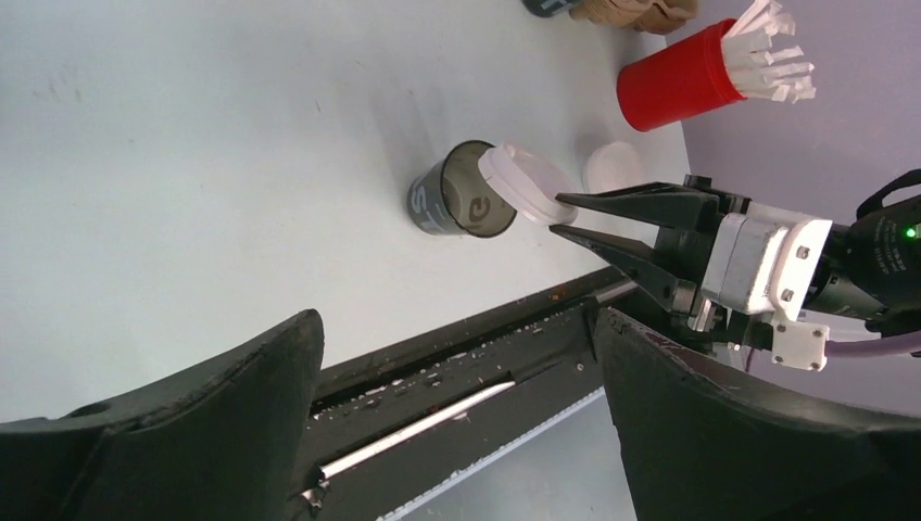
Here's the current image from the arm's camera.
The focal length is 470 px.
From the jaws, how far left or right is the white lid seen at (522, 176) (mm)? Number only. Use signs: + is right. 45
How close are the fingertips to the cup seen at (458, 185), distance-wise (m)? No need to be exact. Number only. 0.30
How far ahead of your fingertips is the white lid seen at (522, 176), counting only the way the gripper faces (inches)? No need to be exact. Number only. 7
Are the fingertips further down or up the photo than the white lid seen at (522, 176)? down
